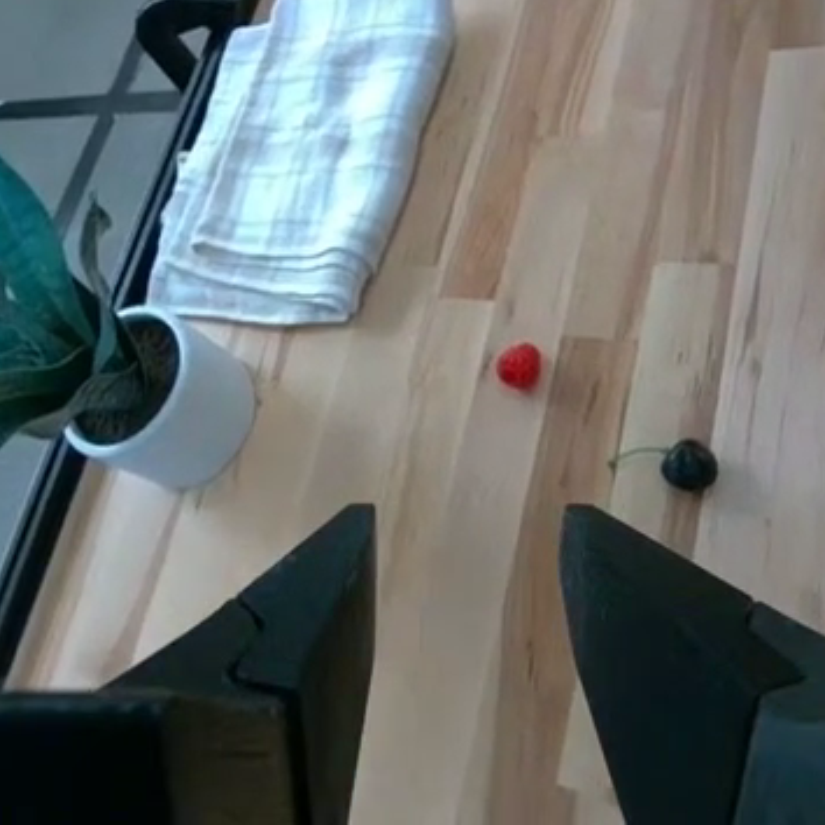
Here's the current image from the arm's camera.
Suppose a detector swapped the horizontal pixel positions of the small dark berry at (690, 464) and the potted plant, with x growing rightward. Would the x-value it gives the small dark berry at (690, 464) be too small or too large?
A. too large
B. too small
B.

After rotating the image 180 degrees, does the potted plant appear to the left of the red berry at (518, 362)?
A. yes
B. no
B.

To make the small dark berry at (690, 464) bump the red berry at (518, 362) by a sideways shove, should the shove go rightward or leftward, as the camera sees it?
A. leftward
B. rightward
A.

